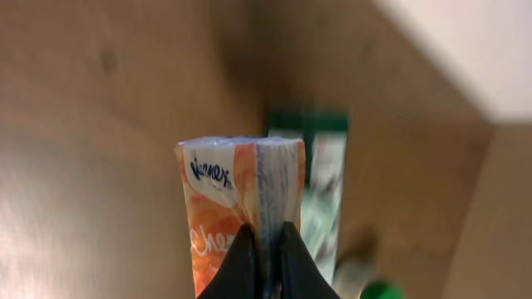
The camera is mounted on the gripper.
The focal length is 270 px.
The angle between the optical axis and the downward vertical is 29 degrees.
